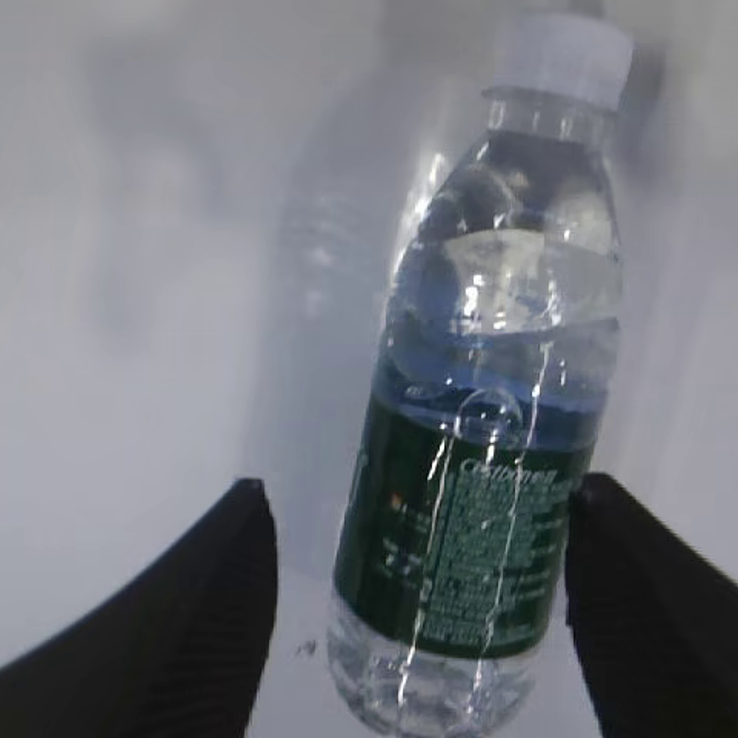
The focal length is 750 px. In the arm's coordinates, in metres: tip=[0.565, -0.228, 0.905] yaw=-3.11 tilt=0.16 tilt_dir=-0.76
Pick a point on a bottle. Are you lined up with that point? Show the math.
Bottle: at (500, 334)
Where the gripper would land: (437, 380)
Gap right in the picture ≈ 0.014 m
Gap up in the picture ≈ 0.011 m
Picture right, in the arm's axes = (cos(yaw), sin(yaw)) = (cos(-3.11), sin(-3.11)) = (-1.000, -0.032)
Picture up, in the arm's axes = (-sin(yaw), cos(yaw)) = (0.032, -1.000)
Move = gap right * picture right + gap up * picture up = 0.014 * (-1.000, -0.032) + 0.011 * (0.032, -1.000) = (-0.014, -0.011) m
New position = tip + move = (0.565, -0.228) + (-0.014, -0.011) = (0.551, -0.239) m
Length of the move = sqrt((-0.014)^2 + (-0.011)^2) = 0.018 m
Lined up (within 0.02 m)? 0.018 < 0.02, so yes
